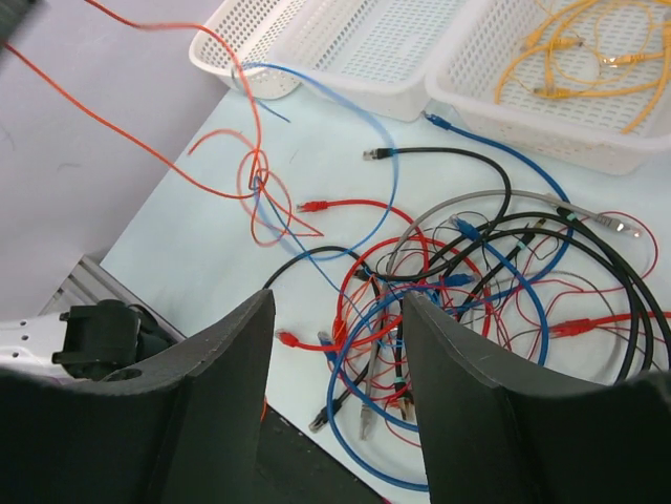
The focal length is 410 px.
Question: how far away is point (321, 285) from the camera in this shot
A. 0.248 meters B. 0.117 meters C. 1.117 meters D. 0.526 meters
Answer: D. 0.526 meters

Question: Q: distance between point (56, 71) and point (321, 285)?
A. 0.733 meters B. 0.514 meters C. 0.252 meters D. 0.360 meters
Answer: B. 0.514 meters

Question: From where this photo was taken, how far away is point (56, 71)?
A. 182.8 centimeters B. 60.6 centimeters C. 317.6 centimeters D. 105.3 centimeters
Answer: B. 60.6 centimeters

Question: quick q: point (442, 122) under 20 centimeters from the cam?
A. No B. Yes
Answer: A. No

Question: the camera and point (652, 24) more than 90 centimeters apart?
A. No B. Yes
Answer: A. No

